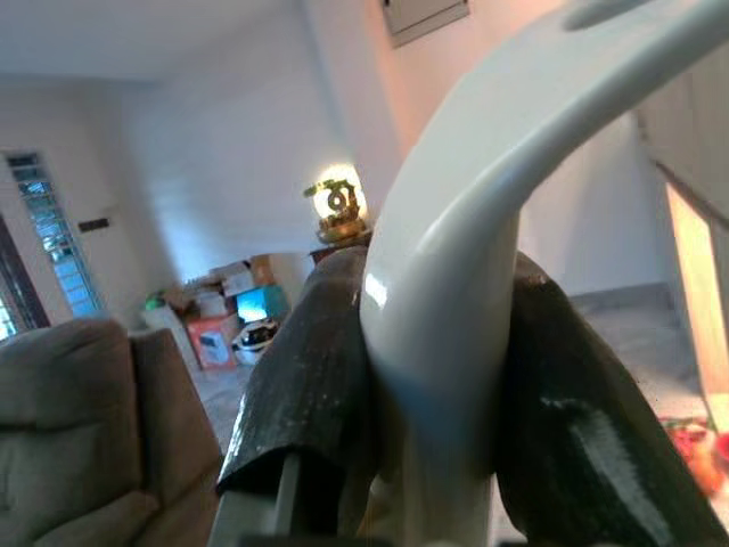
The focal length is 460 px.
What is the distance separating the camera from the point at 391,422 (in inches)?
2.61

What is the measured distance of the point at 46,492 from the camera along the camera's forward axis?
947 mm

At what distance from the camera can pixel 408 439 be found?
0.066 m

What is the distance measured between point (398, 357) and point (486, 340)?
0.012m

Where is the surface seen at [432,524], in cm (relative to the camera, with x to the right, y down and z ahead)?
(1.1, 4.1, 7.4)

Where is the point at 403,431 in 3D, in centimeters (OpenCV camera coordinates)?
(0.6, 2.3, 6.6)

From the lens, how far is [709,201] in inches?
37.96

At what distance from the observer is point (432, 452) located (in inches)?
2.61

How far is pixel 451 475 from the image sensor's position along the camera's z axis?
2.69 inches

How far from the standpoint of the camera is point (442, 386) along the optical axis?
6.0 centimetres

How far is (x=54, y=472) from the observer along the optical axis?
0.946 m

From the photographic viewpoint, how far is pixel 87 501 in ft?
3.070

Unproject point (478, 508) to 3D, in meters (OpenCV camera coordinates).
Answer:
(0.018, 0.038, 0.073)
